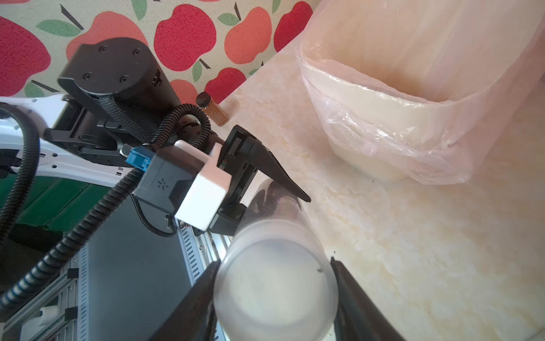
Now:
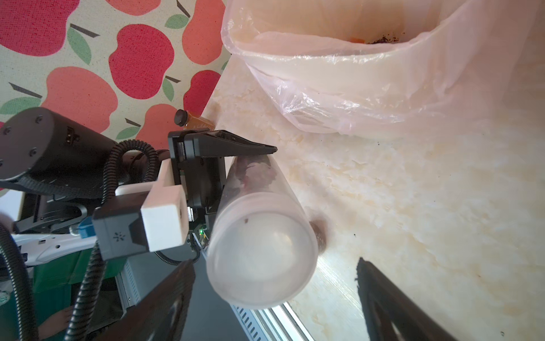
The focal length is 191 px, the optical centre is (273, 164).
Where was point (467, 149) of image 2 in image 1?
[440, 207]
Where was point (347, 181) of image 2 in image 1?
[339, 204]
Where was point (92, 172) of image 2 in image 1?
moved
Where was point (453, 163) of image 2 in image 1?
[428, 214]
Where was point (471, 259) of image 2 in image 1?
[426, 296]
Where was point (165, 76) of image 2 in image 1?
[199, 58]
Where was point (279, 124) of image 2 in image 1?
[291, 138]
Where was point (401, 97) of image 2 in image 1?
[418, 140]
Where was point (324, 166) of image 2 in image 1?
[322, 185]
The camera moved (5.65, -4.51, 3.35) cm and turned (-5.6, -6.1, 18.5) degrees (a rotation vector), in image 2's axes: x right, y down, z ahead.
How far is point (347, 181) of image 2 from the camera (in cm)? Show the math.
Match in image 1: (339, 204)
Lens distortion: small
With the camera's turn undone = (339, 204) rotated by (5.6, 6.1, -18.5) degrees = (368, 160)
Parallax in x = 368 − 347 = 21 px
Pixels from centre = 368 − 273 = 95 px
Depth = (focal length × move right − pixels from centre × move ahead) / parallax = (191 × 5.65 − 95 × 3.35) / 21 = (1079.15 − 318.25) / 21 = 760.9 / 21 = 36.2 cm
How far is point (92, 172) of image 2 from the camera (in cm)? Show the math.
Match in image 1: it moved, so can't triangulate
Depth by eye ≈ 15.7 cm
